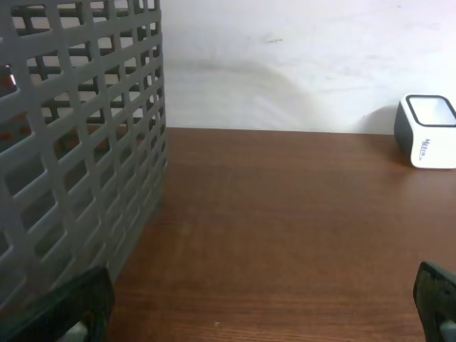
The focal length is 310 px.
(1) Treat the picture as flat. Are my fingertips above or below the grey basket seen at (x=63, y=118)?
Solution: Below.
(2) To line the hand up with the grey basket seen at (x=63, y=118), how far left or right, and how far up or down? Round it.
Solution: Left 12 cm and up 2 cm.
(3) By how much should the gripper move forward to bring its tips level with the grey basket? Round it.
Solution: 10 cm.
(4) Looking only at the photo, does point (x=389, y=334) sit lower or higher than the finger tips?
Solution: Lower.
